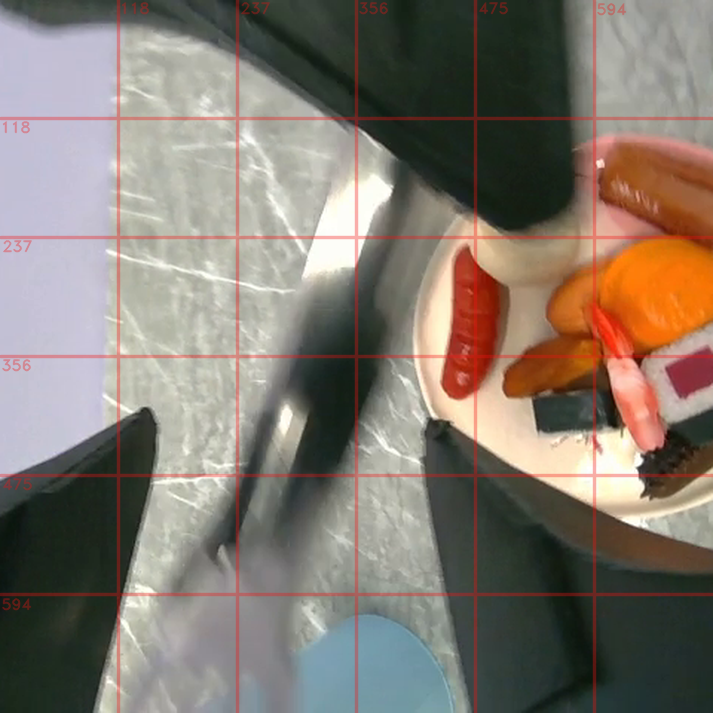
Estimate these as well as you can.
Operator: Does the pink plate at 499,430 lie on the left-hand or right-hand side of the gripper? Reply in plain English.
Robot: To center on the pink plate at 499,430, the arm must translate right.
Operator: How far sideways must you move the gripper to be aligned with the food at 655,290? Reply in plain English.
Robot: To line the gripper up with the food at 655,290, it needs to move 16.8 centimetres right.
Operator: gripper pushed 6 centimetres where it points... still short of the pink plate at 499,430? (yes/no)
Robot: Yes
